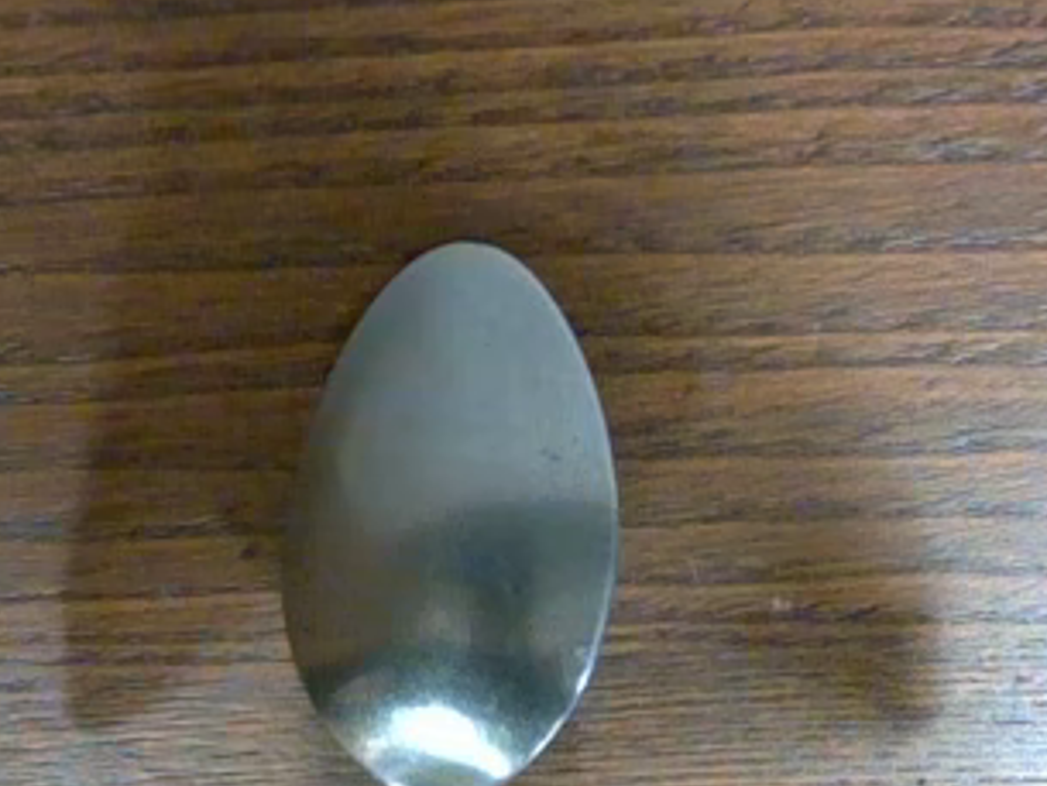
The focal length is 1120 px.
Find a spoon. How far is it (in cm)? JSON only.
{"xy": [454, 506], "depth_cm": 9.2}
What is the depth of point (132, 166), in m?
0.094
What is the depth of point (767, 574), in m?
0.105
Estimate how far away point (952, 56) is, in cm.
9.2
